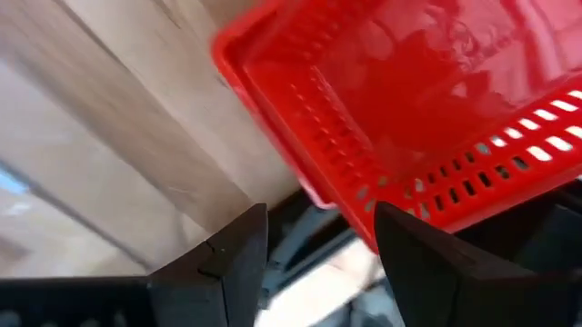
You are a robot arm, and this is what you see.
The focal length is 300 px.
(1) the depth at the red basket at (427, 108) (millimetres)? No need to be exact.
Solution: The depth is 182 millimeters.
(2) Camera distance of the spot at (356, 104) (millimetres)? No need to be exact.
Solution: The spot at (356, 104) sits about 188 millimeters away.
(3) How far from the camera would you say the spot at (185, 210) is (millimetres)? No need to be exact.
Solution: Around 226 millimeters.
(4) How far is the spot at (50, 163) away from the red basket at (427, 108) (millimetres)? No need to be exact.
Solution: Straight line: 235 millimeters.
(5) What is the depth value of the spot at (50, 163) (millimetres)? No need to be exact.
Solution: The spot at (50, 163) sits about 178 millimeters away.
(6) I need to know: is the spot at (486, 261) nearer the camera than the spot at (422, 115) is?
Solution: Yep.
